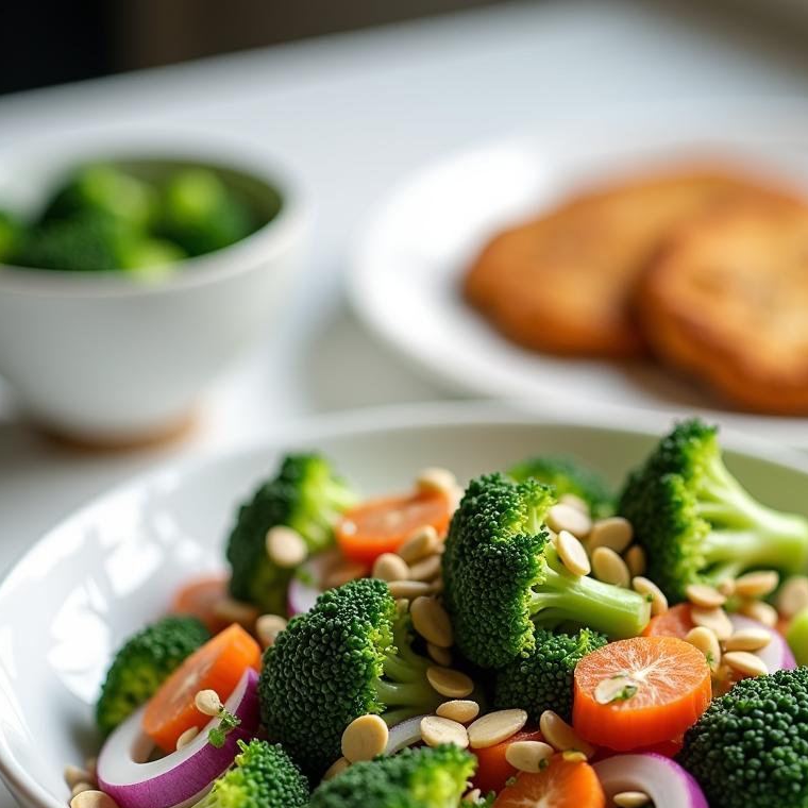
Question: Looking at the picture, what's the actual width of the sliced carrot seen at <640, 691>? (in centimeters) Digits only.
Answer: 3.0

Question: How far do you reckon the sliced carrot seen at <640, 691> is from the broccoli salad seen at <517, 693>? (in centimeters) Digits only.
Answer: 3.0

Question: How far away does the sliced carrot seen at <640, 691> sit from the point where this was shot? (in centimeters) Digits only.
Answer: 43.5

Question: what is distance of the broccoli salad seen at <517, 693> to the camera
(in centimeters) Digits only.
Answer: 45.1

